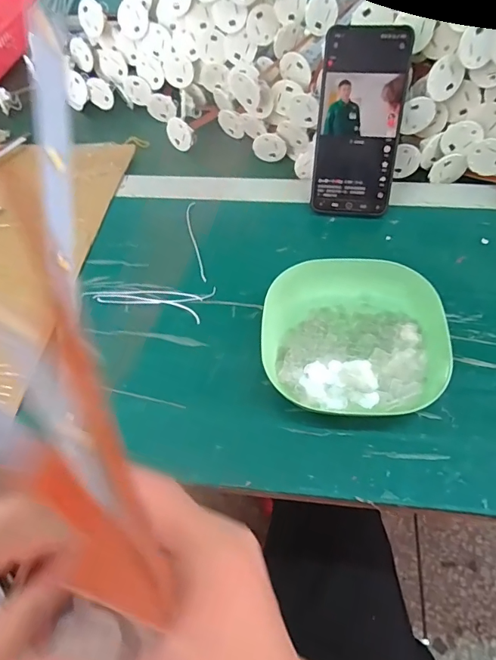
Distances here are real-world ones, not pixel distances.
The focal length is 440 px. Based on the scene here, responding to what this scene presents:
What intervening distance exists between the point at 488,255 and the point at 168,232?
31.0 centimetres

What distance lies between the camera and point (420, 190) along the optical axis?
46.2cm

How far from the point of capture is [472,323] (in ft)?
1.223

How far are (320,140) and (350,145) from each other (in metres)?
0.030

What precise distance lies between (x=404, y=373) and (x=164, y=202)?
1.001 feet

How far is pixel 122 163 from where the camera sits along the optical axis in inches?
20.27

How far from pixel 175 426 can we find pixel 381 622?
0.337m

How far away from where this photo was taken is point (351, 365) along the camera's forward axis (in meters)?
0.351

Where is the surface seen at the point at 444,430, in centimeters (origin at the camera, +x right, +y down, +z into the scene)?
(14.8, 7.5, 32.8)

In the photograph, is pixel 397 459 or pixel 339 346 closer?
pixel 397 459

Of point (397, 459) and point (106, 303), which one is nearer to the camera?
point (397, 459)

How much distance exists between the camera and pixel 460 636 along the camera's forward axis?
0.838 metres

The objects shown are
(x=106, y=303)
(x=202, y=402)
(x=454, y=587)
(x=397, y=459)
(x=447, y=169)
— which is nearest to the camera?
(x=397, y=459)

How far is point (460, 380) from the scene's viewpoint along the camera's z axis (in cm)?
34.7

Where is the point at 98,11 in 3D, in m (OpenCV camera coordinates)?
(-0.178, -0.380, 0.522)

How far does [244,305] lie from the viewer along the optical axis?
1.315 ft

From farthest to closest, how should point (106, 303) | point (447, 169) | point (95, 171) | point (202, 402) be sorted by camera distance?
point (95, 171) → point (447, 169) → point (106, 303) → point (202, 402)

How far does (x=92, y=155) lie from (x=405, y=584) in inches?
37.79

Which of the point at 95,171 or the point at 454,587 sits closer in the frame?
the point at 95,171

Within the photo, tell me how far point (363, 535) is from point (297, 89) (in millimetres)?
493

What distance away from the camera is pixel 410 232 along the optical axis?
1.410 ft

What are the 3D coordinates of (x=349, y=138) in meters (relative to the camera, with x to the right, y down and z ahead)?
(0.097, -0.183, 0.419)

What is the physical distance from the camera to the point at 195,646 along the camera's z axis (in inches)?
6.57
